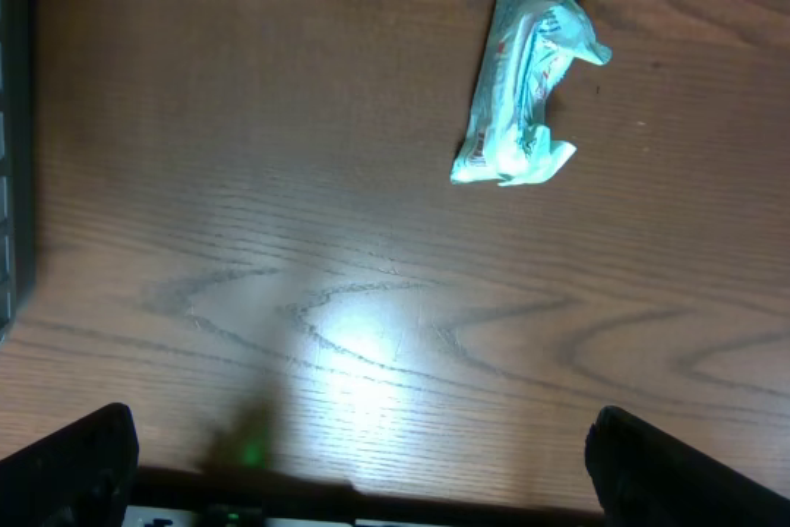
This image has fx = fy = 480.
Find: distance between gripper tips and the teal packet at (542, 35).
~23.6 cm
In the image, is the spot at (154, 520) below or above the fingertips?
below
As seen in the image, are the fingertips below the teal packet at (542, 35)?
yes
